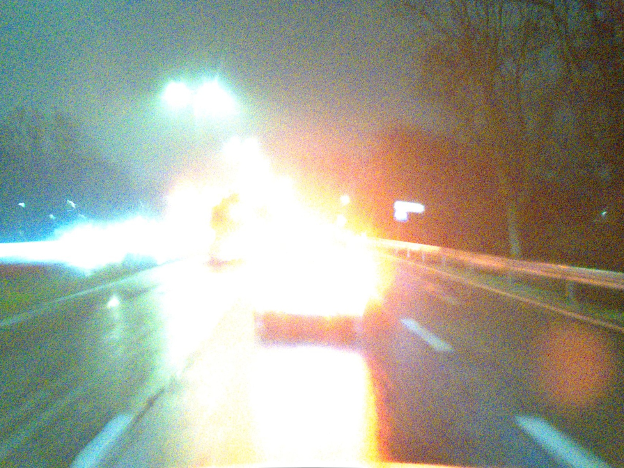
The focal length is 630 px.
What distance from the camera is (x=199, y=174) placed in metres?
42.3

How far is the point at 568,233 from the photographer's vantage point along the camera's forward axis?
25.5 meters

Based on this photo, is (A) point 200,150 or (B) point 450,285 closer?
(B) point 450,285

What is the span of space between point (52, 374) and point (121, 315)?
4496mm

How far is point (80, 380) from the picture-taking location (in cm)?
633

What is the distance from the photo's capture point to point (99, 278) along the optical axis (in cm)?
1821

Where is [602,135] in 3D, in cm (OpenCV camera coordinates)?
(863, -278, 1875)

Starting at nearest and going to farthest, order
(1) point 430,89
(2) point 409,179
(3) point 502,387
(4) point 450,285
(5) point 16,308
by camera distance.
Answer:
1. (3) point 502,387
2. (5) point 16,308
3. (4) point 450,285
4. (1) point 430,89
5. (2) point 409,179

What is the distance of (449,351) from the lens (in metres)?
8.20

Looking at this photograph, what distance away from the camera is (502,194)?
67.0 feet

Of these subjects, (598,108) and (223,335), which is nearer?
(223,335)

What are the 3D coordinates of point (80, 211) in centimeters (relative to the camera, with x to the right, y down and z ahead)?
(-2300, -208, 6225)

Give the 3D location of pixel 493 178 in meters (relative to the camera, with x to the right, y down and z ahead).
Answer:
(6.02, -1.75, 20.90)

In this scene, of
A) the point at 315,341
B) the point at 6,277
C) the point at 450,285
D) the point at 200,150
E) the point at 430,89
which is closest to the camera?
the point at 315,341

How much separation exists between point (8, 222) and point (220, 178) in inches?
1184

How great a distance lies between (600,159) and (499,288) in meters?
8.54

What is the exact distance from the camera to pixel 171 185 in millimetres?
42121

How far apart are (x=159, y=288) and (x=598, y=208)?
12.6m

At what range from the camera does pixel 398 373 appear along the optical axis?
6984 mm

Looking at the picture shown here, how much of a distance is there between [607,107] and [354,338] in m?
13.6

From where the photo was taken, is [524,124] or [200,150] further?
[200,150]

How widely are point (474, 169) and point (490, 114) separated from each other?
2810cm

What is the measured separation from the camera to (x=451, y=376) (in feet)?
22.2
